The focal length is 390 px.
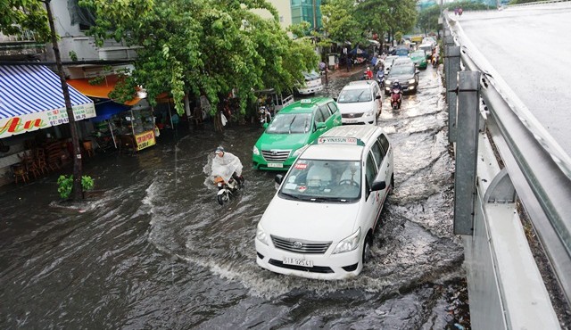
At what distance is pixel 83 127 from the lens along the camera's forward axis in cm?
1557

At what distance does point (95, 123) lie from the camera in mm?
15867

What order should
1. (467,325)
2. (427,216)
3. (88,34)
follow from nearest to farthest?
(467,325), (427,216), (88,34)

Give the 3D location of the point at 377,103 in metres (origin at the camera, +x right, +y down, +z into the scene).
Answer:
(4.07, -2.69, 17.39)

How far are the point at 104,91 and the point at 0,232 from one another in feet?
21.9

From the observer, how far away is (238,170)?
1042 centimetres

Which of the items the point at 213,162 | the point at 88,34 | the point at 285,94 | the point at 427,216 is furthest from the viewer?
the point at 285,94

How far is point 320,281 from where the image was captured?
6246mm

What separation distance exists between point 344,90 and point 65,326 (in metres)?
14.5

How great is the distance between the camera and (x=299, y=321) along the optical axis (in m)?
5.51

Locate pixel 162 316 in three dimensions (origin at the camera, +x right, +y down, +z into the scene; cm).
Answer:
(-183, 226, 590)

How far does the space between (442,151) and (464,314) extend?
315 inches

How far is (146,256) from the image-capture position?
775 centimetres

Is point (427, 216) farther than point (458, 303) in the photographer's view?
Yes

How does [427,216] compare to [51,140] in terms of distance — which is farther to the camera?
[51,140]

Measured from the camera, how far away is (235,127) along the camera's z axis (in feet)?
62.7

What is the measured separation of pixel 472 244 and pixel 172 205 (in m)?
7.72

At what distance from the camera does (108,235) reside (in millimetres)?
8742

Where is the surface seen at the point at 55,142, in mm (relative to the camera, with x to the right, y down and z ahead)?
(-8147, -807, 14000)

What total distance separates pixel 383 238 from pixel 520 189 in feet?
18.6

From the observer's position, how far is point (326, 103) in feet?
46.1

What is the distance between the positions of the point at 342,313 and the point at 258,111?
14.8m

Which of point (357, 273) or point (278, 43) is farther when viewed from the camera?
point (278, 43)
